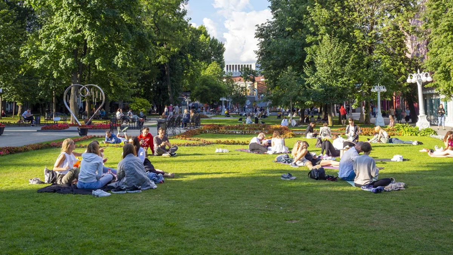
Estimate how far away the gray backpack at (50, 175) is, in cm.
1057.8
